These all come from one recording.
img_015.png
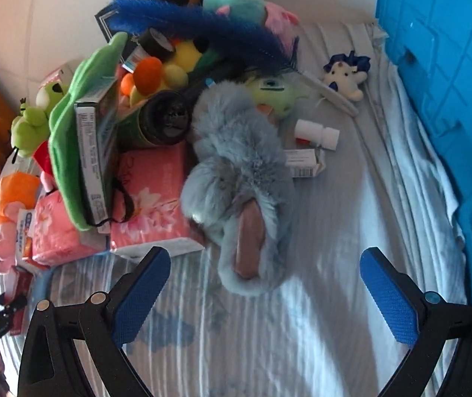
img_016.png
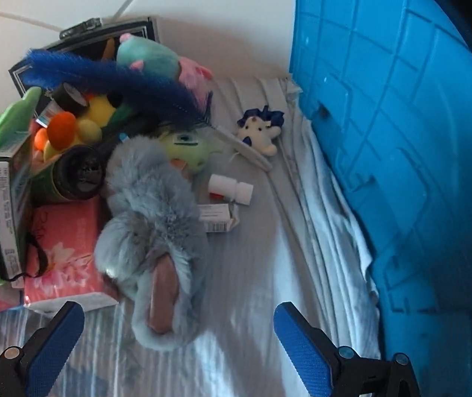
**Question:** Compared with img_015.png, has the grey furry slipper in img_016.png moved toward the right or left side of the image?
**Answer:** Left

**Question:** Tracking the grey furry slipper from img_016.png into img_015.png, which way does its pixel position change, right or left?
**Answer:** Right

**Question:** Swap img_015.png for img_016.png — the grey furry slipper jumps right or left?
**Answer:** Left

